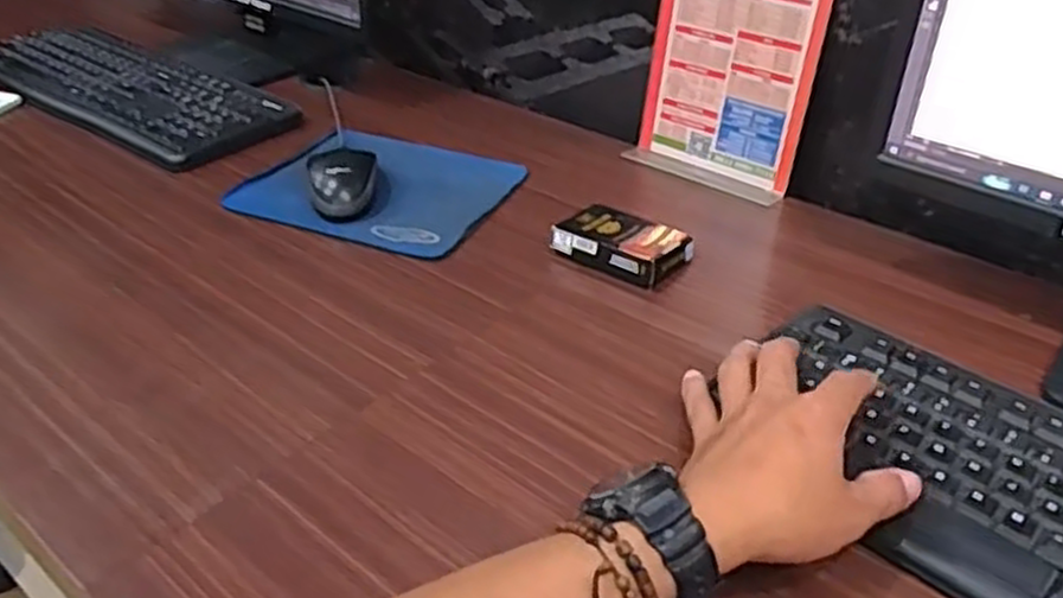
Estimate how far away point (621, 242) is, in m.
0.65
